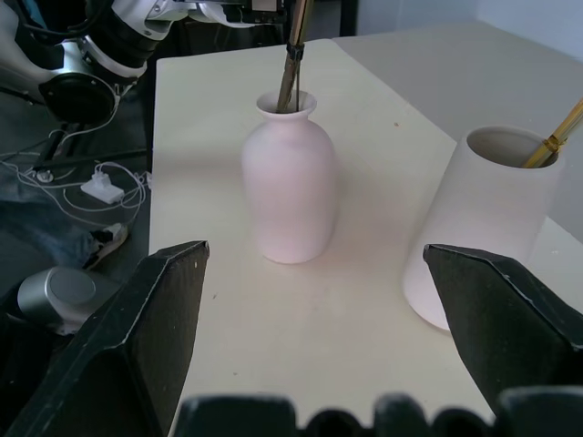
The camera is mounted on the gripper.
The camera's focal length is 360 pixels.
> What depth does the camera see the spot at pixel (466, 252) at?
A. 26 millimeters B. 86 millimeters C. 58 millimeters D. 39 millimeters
B
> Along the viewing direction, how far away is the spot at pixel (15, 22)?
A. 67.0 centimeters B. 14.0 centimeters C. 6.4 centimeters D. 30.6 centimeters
D
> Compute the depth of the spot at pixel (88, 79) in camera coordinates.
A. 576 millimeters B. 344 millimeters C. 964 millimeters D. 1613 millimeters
B
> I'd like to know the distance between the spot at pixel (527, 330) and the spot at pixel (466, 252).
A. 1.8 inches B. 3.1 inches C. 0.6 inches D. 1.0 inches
D
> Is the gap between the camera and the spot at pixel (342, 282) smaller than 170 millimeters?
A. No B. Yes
A
